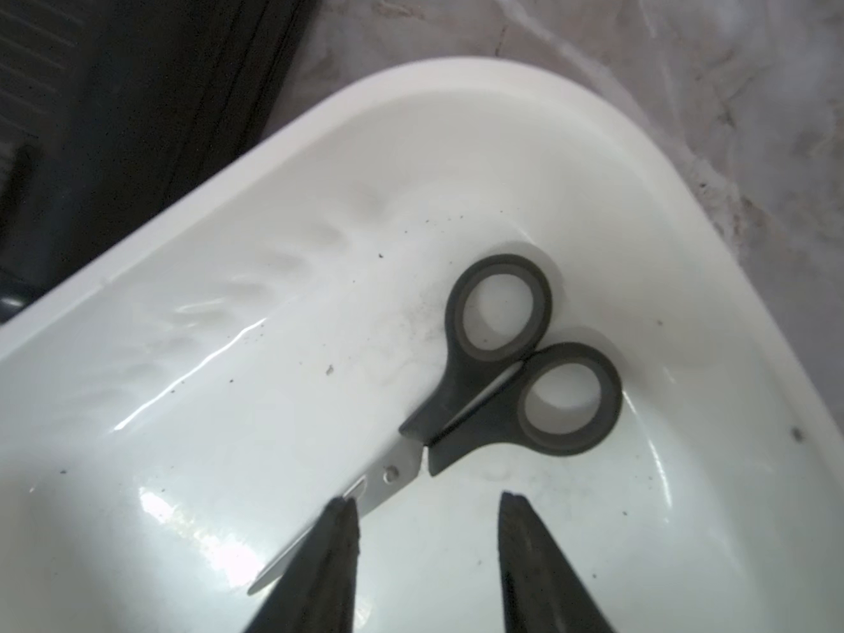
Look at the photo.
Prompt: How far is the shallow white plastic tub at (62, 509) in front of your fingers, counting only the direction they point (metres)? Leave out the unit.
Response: 0.042

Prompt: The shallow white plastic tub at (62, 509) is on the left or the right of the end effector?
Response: left

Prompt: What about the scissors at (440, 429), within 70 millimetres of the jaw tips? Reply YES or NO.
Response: YES

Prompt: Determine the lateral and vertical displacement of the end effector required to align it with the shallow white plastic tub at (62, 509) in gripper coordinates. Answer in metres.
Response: left by 0.136 / down by 0.055

